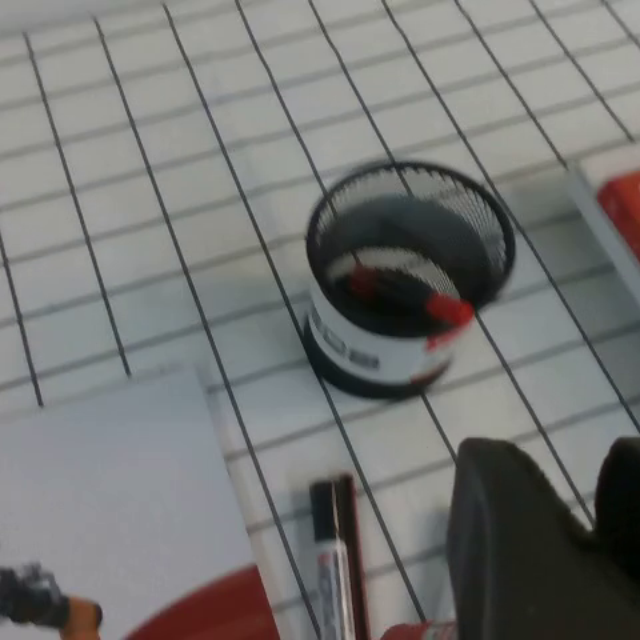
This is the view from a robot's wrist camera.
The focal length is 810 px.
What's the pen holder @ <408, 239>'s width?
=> 3.1 in.
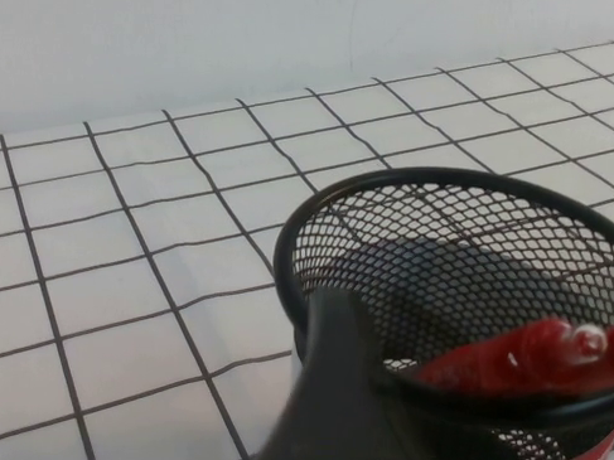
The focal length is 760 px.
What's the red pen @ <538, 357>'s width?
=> 0.5 in.
